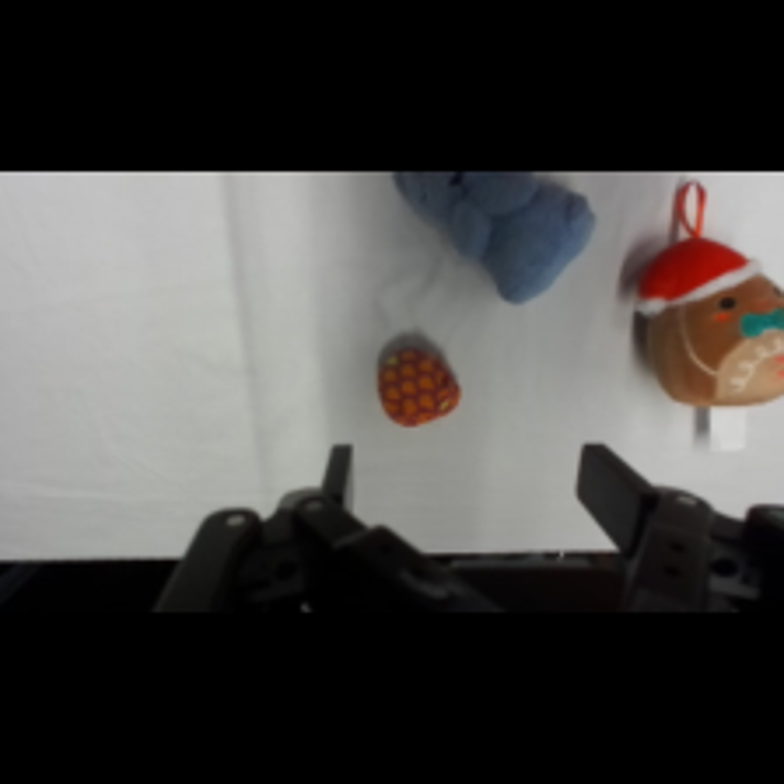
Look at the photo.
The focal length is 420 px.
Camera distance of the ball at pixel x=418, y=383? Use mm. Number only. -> 340
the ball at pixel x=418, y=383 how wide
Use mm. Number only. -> 63
